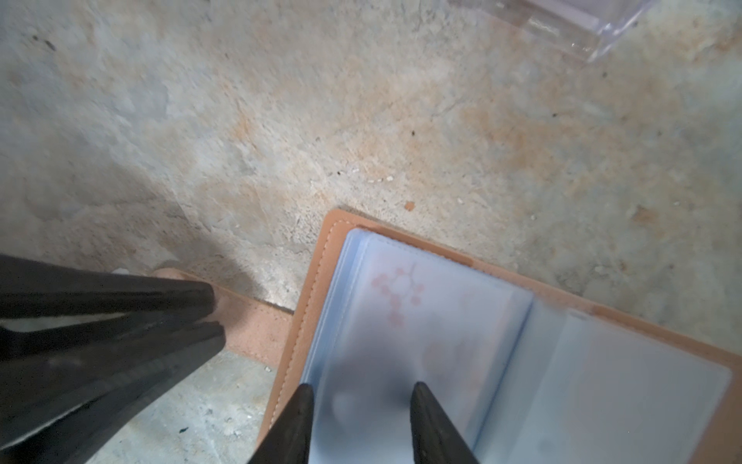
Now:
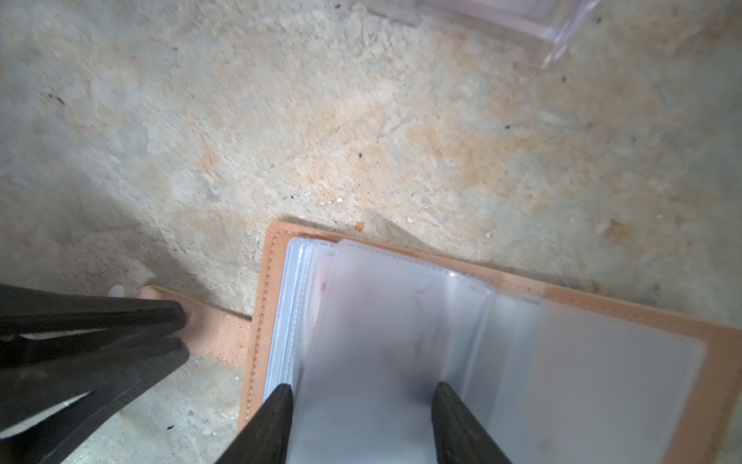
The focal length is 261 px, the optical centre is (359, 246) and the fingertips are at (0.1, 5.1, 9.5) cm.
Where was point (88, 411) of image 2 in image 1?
[114, 409]
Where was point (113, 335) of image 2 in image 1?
[130, 323]
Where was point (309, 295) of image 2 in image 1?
[359, 289]
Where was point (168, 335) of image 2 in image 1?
[198, 321]
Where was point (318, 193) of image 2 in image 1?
[367, 170]
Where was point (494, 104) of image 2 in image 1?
[543, 93]
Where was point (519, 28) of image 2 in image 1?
[572, 19]
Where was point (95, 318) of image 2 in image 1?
[120, 299]
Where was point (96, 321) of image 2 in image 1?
[120, 303]
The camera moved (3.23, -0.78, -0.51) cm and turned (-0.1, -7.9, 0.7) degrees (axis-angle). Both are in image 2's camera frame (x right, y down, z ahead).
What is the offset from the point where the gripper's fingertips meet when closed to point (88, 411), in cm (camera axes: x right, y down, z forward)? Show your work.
In image 1: (114, 409)
Lens distortion: small
Without the rotation = (114, 409) rotated by (0.1, 7.9, -0.7) degrees = (176, 394)
Parallax in x = 176 - 88 = 88 px
Pixels from centre = 176 - 359 = -183 px
Depth = (focal length * move right - pixels from centre * move ahead) / parallax = (261 * 3.23 - (-183) * (-0.51)) / 88 = (843.03 - 93.33) / 88 = 749.7 / 88 = 8.5 cm
Right of the camera ≈ -8.9 cm
Down from the camera ≈ 5.0 cm
From the fingertips = (right, down, depth) - fingertips = (-8.9, 5.0, 8.5) - (0.1, 5.1, 9.5) = (-9.0, -0.1, -1.0) cm
Between the fingers? no
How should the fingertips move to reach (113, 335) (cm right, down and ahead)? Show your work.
In image 1: (130, 323)
Lens distortion: small
Without the rotation = (130, 323) rotated by (0.1, 7.9, -0.7) degrees = (188, 317)
Parallax in x = 188 - 113 = 75 px
Pixels from centre = 188 - 359 = -171 px
Depth = (focal length * move right - pixels from centre * move ahead) / parallax = (261 * 3.23 - (-171) * (-0.51)) / 75 = (843.03 - 87.21) / 75 = 755.82 / 75 = 10.1 cm
Right of the camera ≈ -9.6 cm
Down from the camera ≈ 3.2 cm
From the fingertips = (right, down, depth) - fingertips = (-9.6, 3.2, 10.1) - (0.1, 5.1, 9.5) = (-9.7, -1.9, 0.6) cm
Between the fingers? no
